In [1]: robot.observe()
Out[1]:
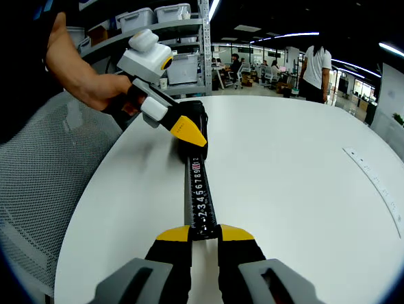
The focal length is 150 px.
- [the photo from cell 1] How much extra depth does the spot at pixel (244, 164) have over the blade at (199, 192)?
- about 8.0cm
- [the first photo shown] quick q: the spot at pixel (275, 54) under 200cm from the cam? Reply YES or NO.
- NO
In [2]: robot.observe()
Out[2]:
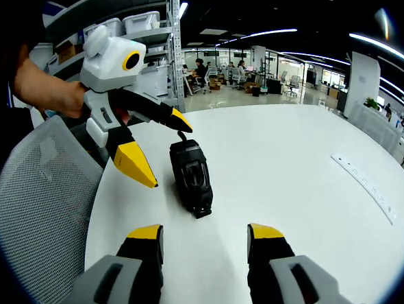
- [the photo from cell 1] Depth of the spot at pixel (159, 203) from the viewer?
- about 17.4cm
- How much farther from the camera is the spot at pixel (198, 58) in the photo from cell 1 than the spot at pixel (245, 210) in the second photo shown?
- 83.0cm
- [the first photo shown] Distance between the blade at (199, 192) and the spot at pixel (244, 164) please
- about 11.0cm
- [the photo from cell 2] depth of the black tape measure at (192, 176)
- about 18.6cm
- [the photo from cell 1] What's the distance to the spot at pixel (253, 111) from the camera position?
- about 43.3cm
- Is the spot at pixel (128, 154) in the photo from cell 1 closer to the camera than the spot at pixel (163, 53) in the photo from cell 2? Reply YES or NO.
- YES
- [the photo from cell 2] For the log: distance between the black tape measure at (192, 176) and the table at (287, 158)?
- about 23.9cm
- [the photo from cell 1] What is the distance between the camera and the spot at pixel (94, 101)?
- about 18.7cm
